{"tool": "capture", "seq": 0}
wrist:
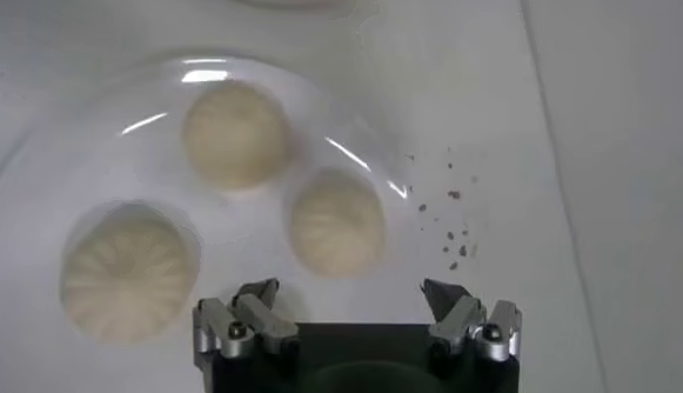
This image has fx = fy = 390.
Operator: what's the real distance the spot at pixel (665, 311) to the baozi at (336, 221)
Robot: ~41.1 centimeters
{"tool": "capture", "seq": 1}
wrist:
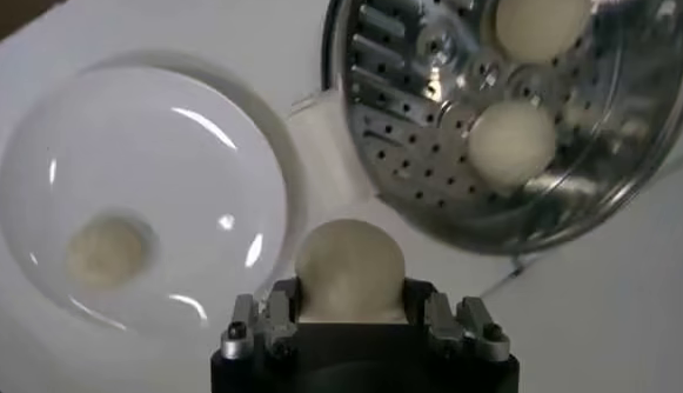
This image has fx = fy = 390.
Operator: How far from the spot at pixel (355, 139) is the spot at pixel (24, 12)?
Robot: ~122.3 centimeters
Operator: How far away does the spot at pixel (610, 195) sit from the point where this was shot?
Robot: ~32.3 centimeters
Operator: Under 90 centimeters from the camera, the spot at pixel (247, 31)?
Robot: yes
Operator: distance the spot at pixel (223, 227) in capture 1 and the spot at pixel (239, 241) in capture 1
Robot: ~2.6 centimeters
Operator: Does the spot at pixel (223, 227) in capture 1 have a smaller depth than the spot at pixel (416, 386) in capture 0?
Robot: no
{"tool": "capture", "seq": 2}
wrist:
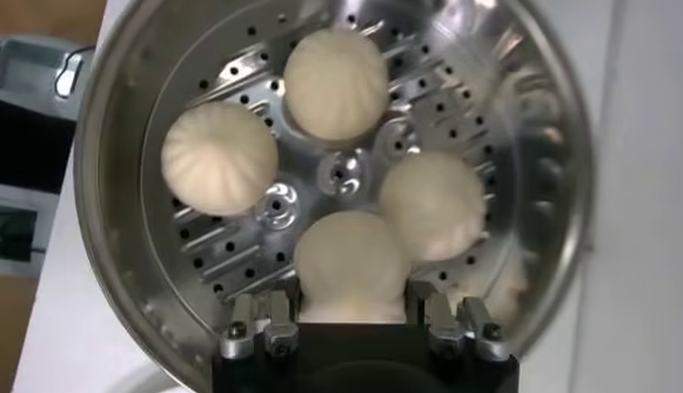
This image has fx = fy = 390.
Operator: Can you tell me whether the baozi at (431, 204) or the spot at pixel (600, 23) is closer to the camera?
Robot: the baozi at (431, 204)
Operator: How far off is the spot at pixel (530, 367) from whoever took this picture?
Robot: ~43.7 centimeters
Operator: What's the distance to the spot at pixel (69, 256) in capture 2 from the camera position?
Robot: ~40.2 centimeters
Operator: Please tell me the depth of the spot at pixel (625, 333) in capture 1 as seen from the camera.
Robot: ~63.9 centimeters
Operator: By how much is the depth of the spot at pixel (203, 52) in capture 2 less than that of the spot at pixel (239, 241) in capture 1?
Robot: 20.5 centimeters
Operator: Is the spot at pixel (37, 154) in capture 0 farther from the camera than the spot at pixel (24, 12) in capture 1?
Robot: no
